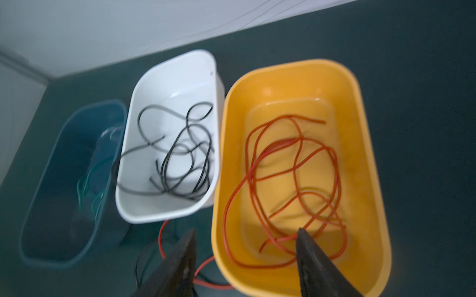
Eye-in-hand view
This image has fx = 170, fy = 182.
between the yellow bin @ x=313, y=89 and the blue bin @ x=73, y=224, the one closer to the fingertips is the yellow bin.
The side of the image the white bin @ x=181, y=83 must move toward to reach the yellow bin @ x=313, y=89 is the right.
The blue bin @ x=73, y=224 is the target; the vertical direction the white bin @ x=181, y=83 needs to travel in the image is down.
